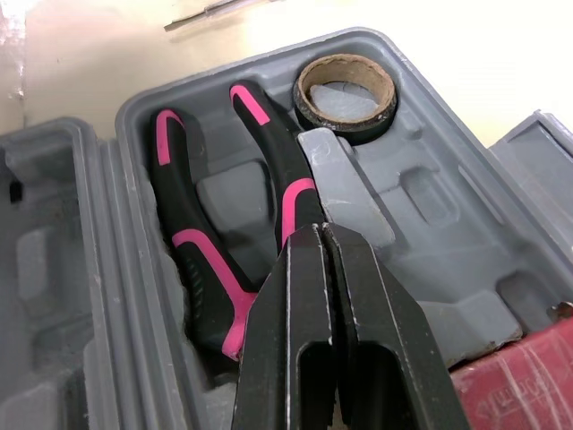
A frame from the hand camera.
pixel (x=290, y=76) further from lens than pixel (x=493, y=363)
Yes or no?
Yes

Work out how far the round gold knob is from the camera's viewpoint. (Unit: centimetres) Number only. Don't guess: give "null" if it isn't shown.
null

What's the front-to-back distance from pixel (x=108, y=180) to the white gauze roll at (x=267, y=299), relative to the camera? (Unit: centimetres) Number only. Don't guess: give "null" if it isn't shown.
null

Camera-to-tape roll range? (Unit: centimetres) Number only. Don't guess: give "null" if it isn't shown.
14.7

